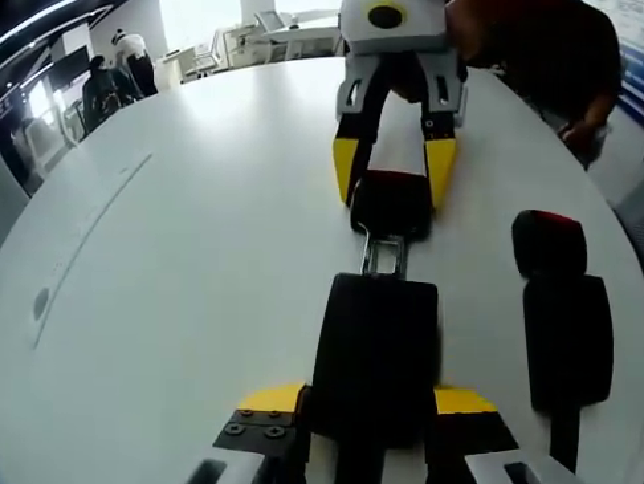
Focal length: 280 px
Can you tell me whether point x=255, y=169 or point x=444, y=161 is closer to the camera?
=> Point x=444, y=161.
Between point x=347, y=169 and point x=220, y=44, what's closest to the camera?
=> Point x=347, y=169.
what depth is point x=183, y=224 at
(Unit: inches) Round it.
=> 8 inches.
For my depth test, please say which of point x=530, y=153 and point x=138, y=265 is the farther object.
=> Point x=530, y=153.
